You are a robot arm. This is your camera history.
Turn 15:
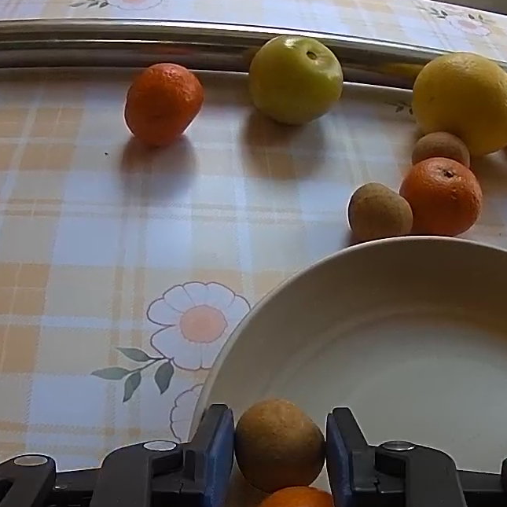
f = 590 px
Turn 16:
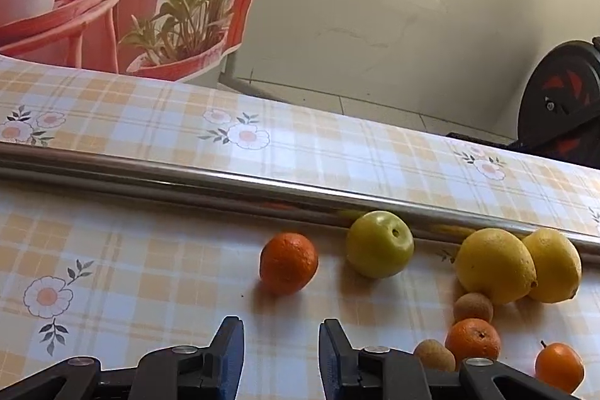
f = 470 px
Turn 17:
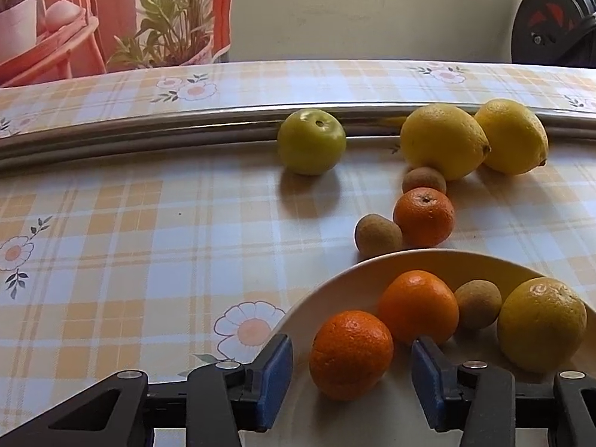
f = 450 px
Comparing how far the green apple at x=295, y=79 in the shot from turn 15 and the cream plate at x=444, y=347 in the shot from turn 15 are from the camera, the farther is the green apple.
